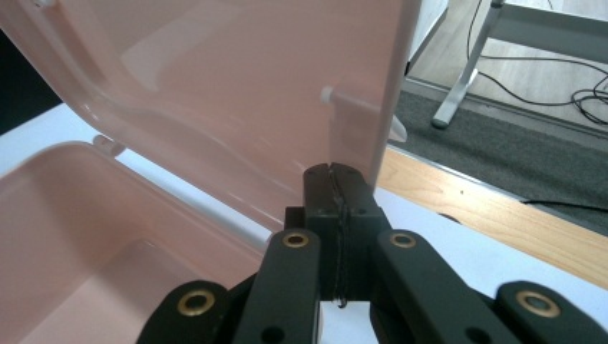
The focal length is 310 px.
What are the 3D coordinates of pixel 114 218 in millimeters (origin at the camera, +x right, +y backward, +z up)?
(-167, -274, -42)

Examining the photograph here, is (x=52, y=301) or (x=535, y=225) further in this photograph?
(x=535, y=225)

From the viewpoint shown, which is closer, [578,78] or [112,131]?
[112,131]

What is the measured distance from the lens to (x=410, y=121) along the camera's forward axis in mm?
1384

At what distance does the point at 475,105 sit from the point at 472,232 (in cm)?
135.8

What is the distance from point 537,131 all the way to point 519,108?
154mm

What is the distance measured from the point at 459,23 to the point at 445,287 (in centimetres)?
232.9

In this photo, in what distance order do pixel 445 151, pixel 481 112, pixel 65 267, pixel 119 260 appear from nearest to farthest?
1. pixel 65 267
2. pixel 119 260
3. pixel 445 151
4. pixel 481 112

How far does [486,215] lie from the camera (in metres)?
0.338

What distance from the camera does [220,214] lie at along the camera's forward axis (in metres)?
0.325

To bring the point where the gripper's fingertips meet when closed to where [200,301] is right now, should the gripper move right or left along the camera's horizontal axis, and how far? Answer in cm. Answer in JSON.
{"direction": "left", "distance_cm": 2.8}

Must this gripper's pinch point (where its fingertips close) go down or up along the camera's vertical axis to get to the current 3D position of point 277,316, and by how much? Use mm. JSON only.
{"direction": "down", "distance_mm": 17}

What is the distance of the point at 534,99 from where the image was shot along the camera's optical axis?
4.792 ft

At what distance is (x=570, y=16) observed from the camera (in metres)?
1.168

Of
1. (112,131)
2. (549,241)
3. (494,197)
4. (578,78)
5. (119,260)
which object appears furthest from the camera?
(578,78)

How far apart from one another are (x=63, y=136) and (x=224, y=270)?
32.1cm

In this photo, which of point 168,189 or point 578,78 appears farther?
point 578,78

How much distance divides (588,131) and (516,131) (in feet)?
0.973

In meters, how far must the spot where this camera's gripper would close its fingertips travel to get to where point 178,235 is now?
0.196

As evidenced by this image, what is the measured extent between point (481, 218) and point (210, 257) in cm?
28.1

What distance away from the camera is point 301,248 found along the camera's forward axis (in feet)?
0.221

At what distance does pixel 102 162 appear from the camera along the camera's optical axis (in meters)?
0.223

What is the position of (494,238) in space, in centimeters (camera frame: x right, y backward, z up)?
(19.7, -32.0, -6.9)

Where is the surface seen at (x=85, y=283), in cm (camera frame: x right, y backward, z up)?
(-19.3, -27.4, -9.9)

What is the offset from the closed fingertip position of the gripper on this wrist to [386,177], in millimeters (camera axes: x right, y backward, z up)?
(92, -265, 0)

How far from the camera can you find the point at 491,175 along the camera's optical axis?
1177 mm

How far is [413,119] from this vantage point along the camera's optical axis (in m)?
1.388
